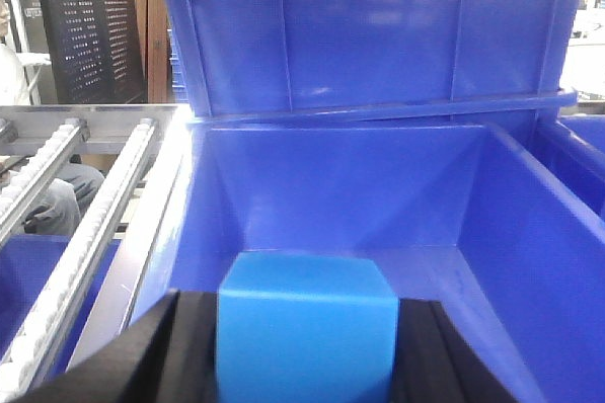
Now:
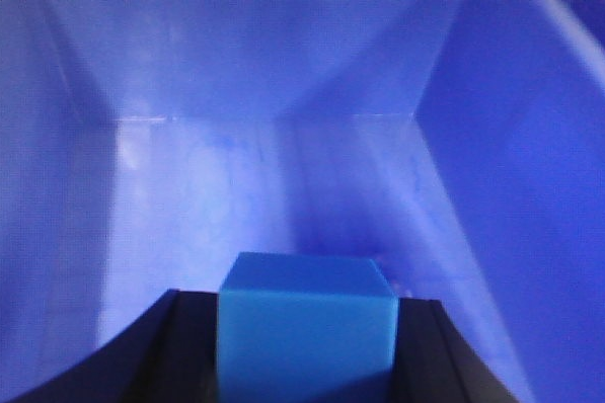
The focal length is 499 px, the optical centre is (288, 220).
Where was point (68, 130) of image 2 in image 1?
[219, 251]
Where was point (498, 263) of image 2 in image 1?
[524, 334]
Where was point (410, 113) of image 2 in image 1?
[454, 244]
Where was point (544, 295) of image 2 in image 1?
[555, 345]
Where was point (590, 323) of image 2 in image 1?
[582, 353]
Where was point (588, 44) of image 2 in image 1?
[551, 180]
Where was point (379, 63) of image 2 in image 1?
[426, 206]
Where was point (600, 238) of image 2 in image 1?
[576, 293]
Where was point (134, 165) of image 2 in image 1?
hidden
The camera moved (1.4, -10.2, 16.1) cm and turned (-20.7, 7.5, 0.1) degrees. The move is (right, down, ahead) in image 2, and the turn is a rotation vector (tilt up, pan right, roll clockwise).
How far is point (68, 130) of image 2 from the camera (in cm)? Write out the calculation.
In image 1: (219, 251)
Lens distortion: small
Without the rotation = (219, 251) rotated by (20.7, -7.5, -0.1) degrees = (145, 64)
Shift in x = 145 - 68 = 77 px
Pixels from centre = 145 - 288 = -143 px
Depth = (focal length * move right - pixels from centre * move ahead) / shift = (499 * 1.4 - (-143) * 16.1) / 77 = (698.6 - (-2302.3)) / 77 = 3000.9 / 77 = 39.0 cm
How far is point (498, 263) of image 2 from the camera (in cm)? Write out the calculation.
In image 1: (524, 334)
Lens distortion: small
Without the rotation = (524, 334) rotated by (20.7, -7.5, -0.1) degrees = (445, 150)
Shift in y = 150 - 263 = -113 px
Pixels from centre = 150 - 220 = -70 px
Depth = (focal length * move down - pixels from centre * move ahead) / shift = (499 * (-10.2) - (-70) * 16.1) / (-113) = (-5089.8 - (-1127)) / (-113) = -3962.8 / (-113) = 35.1 cm
